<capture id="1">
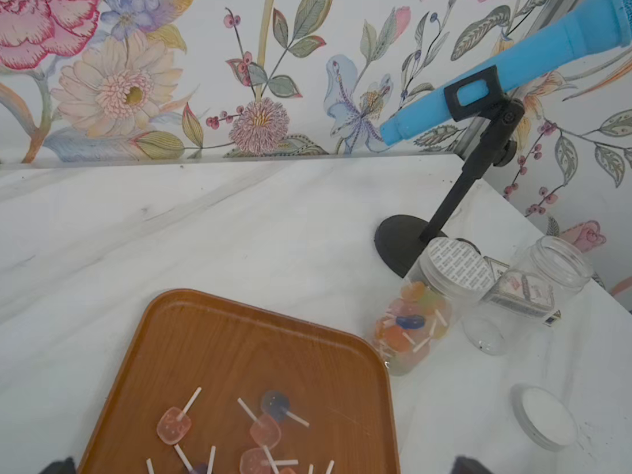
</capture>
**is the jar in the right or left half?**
right

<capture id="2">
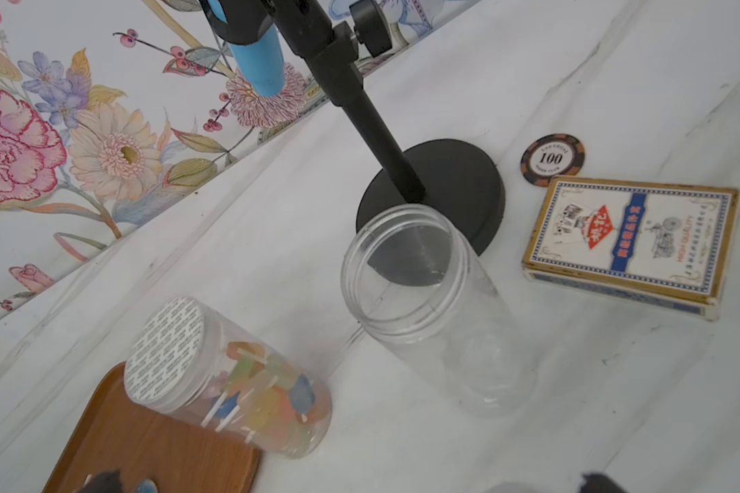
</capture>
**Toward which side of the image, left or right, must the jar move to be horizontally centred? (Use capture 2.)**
right

